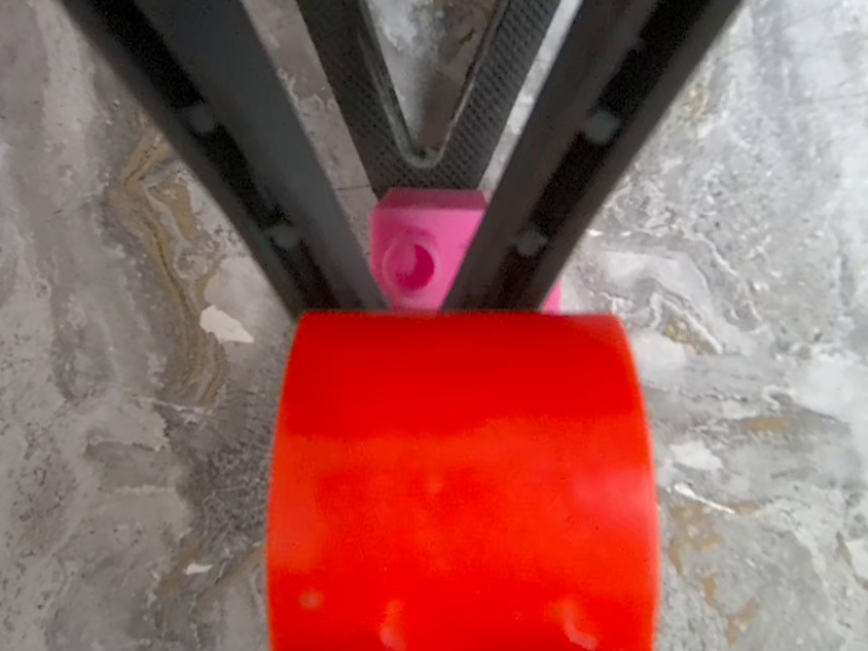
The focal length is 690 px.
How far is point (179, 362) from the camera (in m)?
0.164
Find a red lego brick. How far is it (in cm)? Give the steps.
Location: (464, 509)
Endpoints: (268, 570), (657, 570)
Apparent span = 657 - 268 = 389 px
Real span ≈ 3.4 cm
Depth = focal length * real span / apparent span = 690 * 3.4 / 389 = 6.0 cm
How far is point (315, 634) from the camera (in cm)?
5.9
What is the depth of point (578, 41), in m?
0.066
